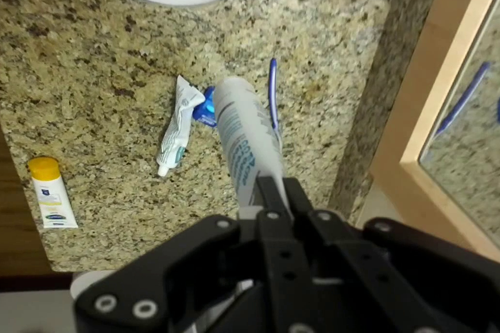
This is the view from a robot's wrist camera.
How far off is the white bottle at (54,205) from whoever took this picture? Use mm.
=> Roughly 601 millimetres from the viewpoint.
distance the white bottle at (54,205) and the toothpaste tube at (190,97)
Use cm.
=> I get 30.6 centimetres.
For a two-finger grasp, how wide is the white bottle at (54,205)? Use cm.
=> Probably around 4.6 centimetres.
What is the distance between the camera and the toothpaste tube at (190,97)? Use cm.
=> It's roughly 49.9 centimetres from the lens.
